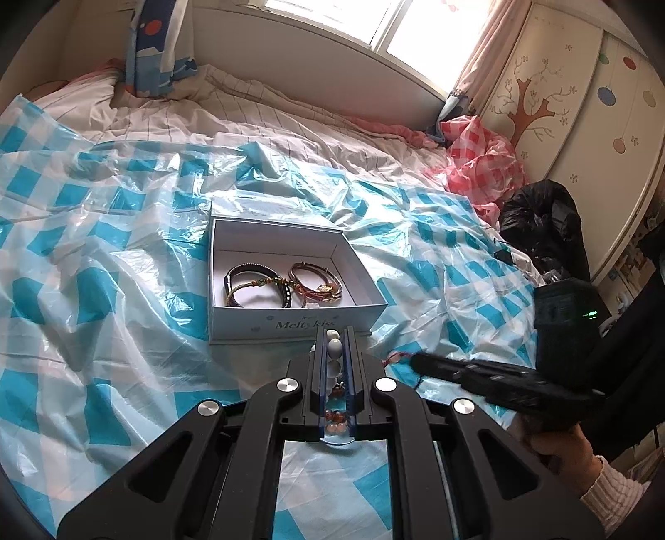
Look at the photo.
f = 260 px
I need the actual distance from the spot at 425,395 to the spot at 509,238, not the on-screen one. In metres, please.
roughly 0.840m
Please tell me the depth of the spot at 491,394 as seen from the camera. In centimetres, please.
roughly 13.1cm
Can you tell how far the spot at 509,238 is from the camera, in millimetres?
roughly 802mm
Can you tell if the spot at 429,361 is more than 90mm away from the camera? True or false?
true
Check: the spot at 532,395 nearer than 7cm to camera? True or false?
false
